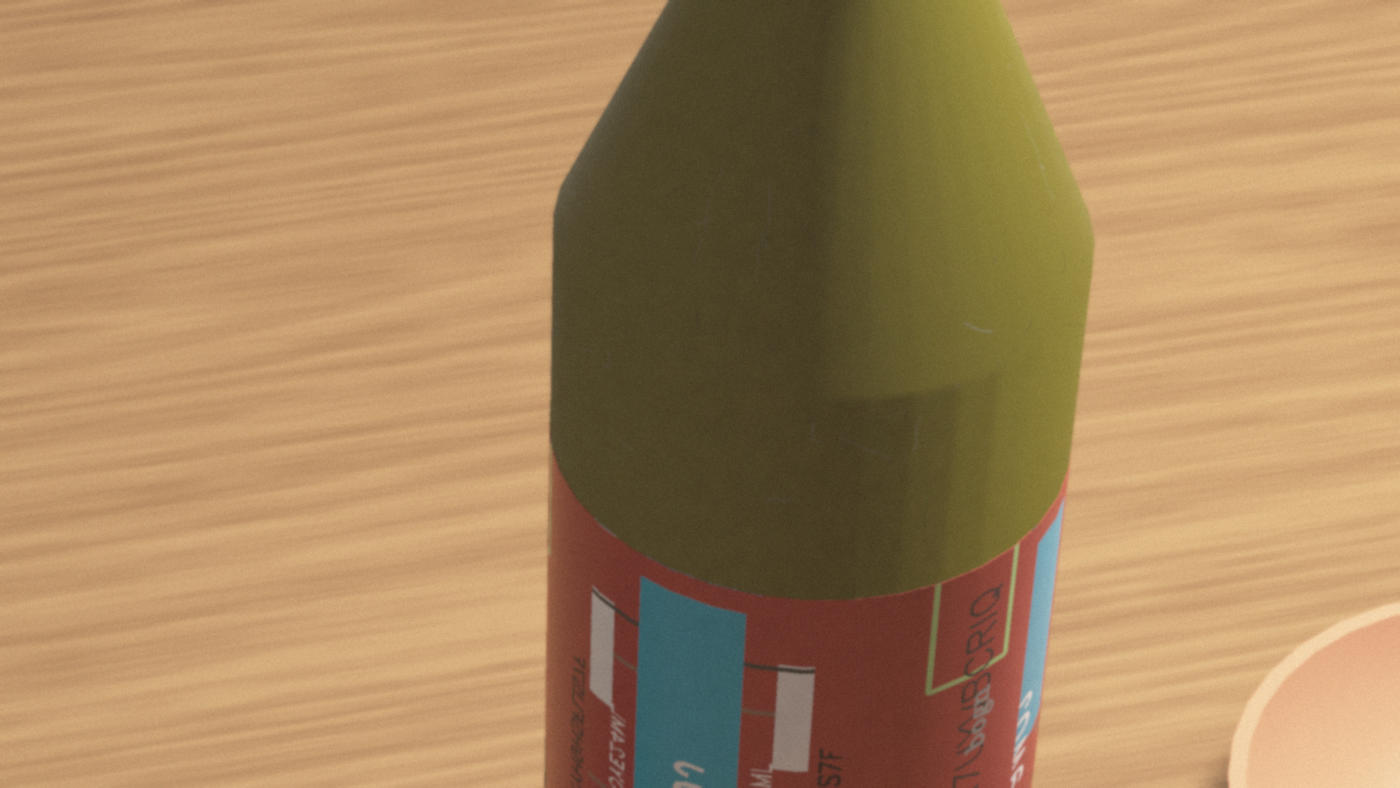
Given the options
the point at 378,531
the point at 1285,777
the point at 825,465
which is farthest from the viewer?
the point at 378,531

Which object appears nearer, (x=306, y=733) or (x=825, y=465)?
(x=825, y=465)

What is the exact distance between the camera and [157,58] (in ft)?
3.031

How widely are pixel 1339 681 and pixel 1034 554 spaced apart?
0.181 metres

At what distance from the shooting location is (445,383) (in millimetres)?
836

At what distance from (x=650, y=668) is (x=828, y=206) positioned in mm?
83

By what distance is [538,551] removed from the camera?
796 mm

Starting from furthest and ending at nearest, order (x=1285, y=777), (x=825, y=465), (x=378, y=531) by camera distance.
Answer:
(x=378, y=531) > (x=1285, y=777) > (x=825, y=465)

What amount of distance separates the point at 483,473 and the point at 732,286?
28.1 centimetres

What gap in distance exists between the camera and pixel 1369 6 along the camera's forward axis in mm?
958

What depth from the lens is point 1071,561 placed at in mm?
799

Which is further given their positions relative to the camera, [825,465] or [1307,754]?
[1307,754]

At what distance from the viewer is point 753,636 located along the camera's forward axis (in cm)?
56.7

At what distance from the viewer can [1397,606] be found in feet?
2.459

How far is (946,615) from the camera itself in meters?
0.570

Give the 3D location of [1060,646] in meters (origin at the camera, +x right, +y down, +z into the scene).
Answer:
(0.069, 0.048, 0.780)

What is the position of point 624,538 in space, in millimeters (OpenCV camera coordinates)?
(-11, 20, 570)

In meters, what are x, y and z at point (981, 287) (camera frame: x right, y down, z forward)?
(0.038, -0.014, 0.542)

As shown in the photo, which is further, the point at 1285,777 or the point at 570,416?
the point at 1285,777

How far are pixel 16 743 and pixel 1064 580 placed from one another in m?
0.204

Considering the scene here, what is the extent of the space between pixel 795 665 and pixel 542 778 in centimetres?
18.5

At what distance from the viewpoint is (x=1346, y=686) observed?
745 mm

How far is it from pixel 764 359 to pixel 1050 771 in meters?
0.233
